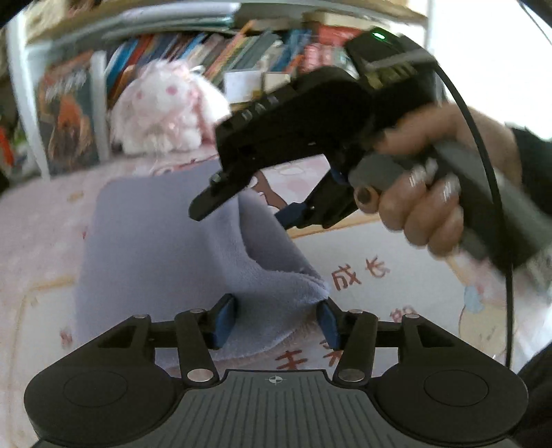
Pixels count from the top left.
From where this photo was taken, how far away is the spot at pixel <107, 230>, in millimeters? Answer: 206 mm.
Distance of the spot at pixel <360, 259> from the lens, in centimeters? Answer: 24.6 cm.
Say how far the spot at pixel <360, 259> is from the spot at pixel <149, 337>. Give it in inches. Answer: 8.3 in.
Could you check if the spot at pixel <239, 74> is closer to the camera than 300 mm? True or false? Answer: False.
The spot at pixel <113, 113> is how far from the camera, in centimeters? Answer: 37.5 cm.
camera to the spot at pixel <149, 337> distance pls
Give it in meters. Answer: 0.079 m.
